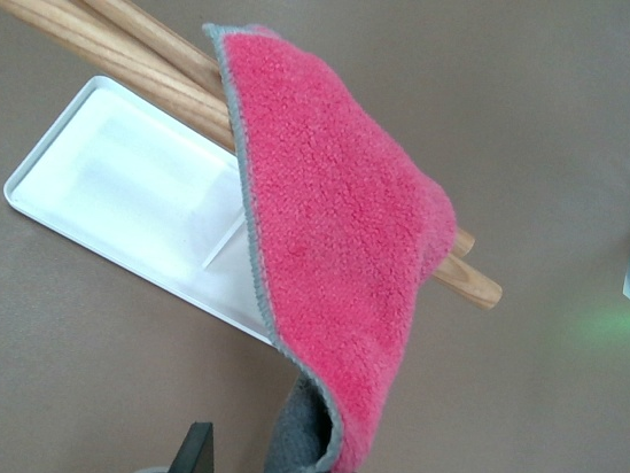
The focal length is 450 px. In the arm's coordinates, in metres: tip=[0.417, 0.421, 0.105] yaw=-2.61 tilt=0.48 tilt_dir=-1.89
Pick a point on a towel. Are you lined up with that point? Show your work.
Towel: at (351, 226)
Where the gripper would land: (254, 448)
Gap right in the picture ≈ 0.018 m
Gap up in the picture ≈ 0.073 m
Picture right, in the arm's axes = (cos(yaw), sin(yaw)) = (cos(-2.61), sin(-2.61)) = (-0.862, -0.507)
Picture up, in the arm's axes = (-sin(yaw), cos(yaw)) = (0.507, -0.862)
Move = gap right * picture right + gap up * picture up = 0.018 * (-0.862, -0.507) + 0.073 * (0.507, -0.862) = (0.021, -0.072) m
Target = tip + move = (0.417, 0.421) + (0.021, -0.072) = (0.438, 0.349) m
Distance to move = sqrt(0.021^2 + (-0.072)^2) = 0.075 m
Lined up (within 0.02 m)? 0.075 >= 0.02, so no
